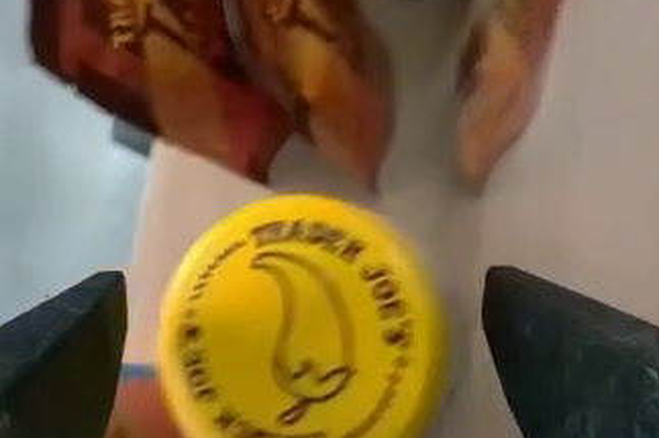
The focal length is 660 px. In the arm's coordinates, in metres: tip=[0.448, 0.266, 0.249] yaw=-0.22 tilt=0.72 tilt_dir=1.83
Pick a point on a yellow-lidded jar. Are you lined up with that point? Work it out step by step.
Yellow-lidded jar: at (302, 343)
Where the gripper would land if it went straight down: (309, 295)
Offset right in the picture ~ -0.001 m
Offset up in the picture ~ -0.007 m
Picture right, in the arm's axes = (cos(yaw), sin(yaw)) = (cos(-0.22), sin(-0.22)) = (0.976, -0.218)
Picture up, in the arm's axes = (-sin(yaw), cos(yaw)) = (0.218, 0.976)
Move = offset right * picture right + offset up * picture up = -0.001 * (0.976, -0.218) + (-0.007) * (0.218, 0.976) = (-0.003, -0.007) m
Goal = tip + move = (0.448, 0.266) + (-0.003, -0.007) = (0.445, 0.259) m
Distance to move = sqrt((-0.003)**2 + (-0.007)**2) = 0.008 m
Lined up (within 0.02 m)? 0.008 < 0.02, so yes
